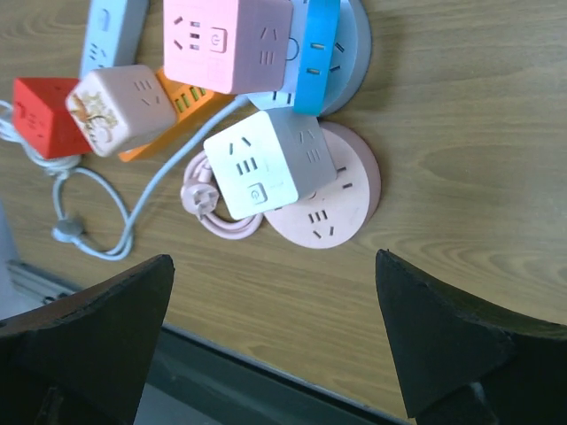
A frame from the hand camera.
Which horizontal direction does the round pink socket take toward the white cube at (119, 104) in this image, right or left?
Left
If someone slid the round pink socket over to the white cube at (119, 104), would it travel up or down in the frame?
Up
